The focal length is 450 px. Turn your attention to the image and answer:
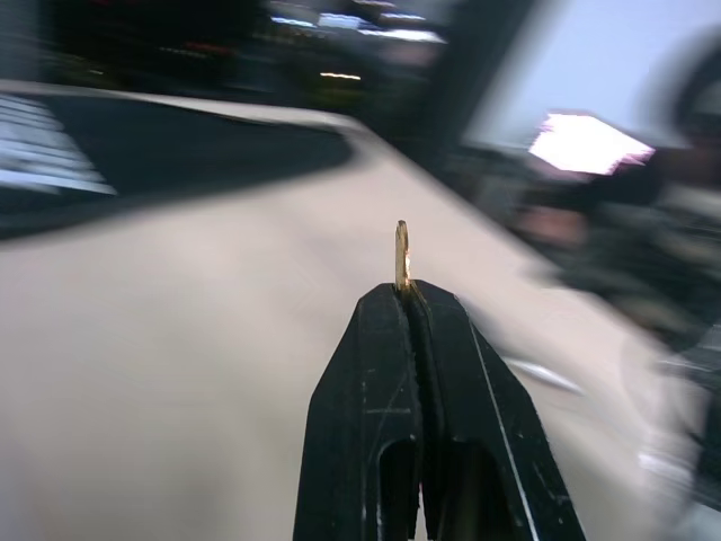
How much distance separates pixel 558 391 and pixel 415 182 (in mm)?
444

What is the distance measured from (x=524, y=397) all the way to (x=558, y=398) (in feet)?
1.390

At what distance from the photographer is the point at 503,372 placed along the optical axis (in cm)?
6.6

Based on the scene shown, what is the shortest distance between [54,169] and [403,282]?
1.353 ft

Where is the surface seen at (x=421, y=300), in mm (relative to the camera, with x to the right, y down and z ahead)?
(11, 5, 80)

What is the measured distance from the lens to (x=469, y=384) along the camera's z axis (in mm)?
63

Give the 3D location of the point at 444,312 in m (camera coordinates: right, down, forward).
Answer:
(0.014, 0.007, 0.077)

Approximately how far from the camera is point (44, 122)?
17.03 inches

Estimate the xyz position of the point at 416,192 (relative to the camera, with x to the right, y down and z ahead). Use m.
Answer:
(0.092, -0.134, 0.742)

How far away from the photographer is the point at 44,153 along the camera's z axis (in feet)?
1.293

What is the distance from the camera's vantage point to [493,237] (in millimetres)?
719

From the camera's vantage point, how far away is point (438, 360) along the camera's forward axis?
6.6cm

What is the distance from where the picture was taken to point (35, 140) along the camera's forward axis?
40.5 centimetres

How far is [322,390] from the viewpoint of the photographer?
65 millimetres

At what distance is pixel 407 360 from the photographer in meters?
0.066
